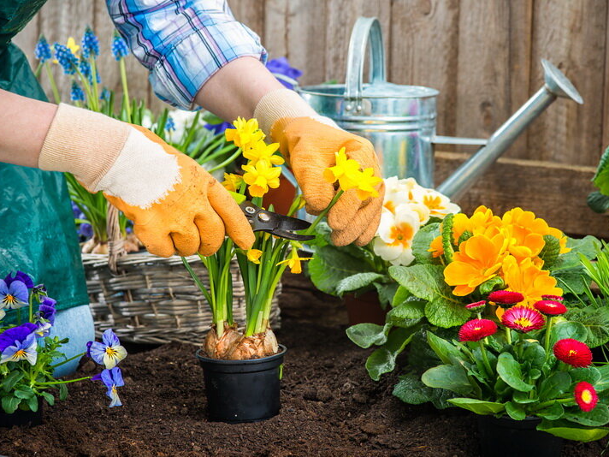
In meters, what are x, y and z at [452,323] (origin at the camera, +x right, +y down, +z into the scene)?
(0.25, 0.16, 1.27)

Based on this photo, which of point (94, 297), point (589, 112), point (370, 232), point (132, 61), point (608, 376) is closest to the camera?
point (608, 376)

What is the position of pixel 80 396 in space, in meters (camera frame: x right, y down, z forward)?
(-0.44, 0.33, 1.45)

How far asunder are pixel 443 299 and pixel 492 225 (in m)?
0.16

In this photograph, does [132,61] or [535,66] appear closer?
[535,66]

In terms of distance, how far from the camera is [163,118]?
6.37 feet

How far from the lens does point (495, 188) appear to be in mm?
2448

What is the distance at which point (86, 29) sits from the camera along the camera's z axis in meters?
1.93

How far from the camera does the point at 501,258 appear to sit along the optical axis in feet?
4.00

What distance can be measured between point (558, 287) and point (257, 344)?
56 centimetres

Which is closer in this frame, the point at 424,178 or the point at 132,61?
the point at 424,178

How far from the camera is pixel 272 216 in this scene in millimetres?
1240

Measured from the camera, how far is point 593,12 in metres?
2.21

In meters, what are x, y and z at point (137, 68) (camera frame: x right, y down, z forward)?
(-0.68, -0.64, 2.98)

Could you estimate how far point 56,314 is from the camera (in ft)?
5.49

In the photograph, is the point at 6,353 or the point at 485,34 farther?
the point at 485,34

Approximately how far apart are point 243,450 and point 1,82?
1.00 m

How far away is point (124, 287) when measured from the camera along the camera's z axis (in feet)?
5.95

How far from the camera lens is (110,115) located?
1.92 m

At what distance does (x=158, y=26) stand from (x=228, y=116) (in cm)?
25

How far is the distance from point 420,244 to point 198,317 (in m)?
0.65

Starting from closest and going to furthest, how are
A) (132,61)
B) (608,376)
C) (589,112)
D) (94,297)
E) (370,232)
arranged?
(608,376) < (370,232) < (94,297) < (589,112) < (132,61)

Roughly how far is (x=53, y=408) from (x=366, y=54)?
171cm
